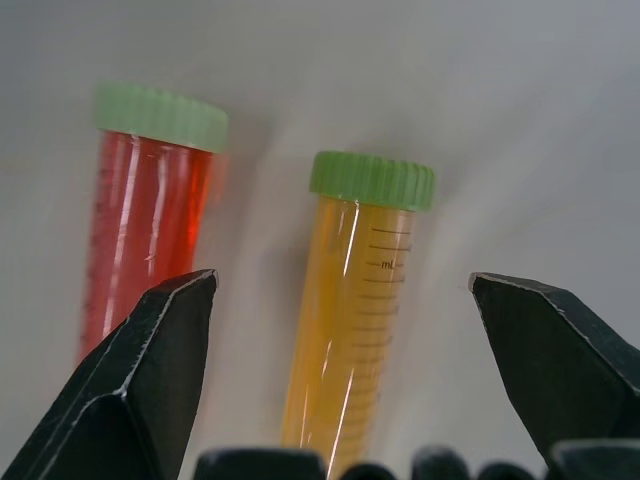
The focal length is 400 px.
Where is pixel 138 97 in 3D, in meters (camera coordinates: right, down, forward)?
(-0.047, -0.038, 0.104)

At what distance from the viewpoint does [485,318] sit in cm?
9.6

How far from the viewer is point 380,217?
11.3 centimetres

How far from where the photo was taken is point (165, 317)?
68 mm

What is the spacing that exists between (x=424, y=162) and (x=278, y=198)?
50 millimetres

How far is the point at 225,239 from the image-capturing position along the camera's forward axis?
0.131 meters

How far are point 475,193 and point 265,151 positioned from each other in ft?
0.235

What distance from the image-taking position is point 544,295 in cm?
7.4

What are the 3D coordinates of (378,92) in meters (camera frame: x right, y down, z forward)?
(0.021, -0.048, 0.128)

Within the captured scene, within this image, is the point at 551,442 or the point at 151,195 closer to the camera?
the point at 551,442

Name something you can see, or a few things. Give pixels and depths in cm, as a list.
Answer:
- red tube (144, 229): 11.1 cm

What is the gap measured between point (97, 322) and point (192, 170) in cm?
5.3

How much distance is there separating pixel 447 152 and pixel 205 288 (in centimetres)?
9.0

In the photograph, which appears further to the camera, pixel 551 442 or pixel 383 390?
pixel 383 390

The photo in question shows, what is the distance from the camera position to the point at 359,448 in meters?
0.129

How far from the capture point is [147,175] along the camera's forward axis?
0.357ft

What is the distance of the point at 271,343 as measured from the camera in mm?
136
